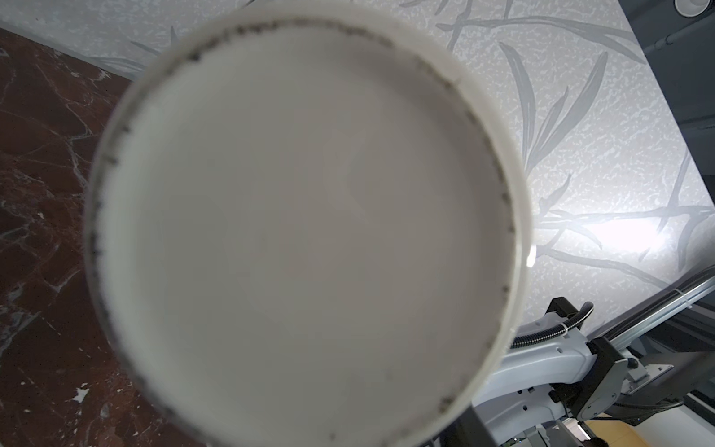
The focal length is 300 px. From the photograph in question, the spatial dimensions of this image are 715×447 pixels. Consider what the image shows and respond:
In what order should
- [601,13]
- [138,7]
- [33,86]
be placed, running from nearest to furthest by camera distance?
[33,86], [138,7], [601,13]

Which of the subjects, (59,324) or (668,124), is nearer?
(59,324)

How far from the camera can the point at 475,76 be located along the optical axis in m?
0.660

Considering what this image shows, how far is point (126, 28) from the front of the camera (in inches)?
21.28

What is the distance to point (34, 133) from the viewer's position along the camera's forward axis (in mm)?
353

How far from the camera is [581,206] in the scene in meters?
0.679

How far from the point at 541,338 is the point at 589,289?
52.6 centimetres

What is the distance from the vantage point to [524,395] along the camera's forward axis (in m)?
0.377

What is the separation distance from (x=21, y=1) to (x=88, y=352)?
0.450 m

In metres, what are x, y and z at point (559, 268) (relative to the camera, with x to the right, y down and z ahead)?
(0.493, 0.101, 0.702)

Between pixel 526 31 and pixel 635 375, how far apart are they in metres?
0.787

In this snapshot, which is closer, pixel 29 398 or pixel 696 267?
pixel 29 398

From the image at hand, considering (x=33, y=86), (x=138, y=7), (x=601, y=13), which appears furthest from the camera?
(x=601, y=13)

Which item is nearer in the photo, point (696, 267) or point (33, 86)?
point (33, 86)

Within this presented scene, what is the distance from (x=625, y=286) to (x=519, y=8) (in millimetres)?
663

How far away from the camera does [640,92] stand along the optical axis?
637 mm

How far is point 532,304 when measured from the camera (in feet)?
2.354

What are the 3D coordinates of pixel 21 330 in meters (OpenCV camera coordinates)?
(-0.257, 0.077, 0.252)

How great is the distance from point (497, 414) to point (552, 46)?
70.3 centimetres

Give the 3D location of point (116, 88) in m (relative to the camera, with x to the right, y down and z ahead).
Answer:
(-0.399, -0.211, 0.532)

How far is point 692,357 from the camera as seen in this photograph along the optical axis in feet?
1.948

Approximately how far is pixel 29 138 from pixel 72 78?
0.158 meters

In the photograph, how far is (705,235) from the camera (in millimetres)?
667
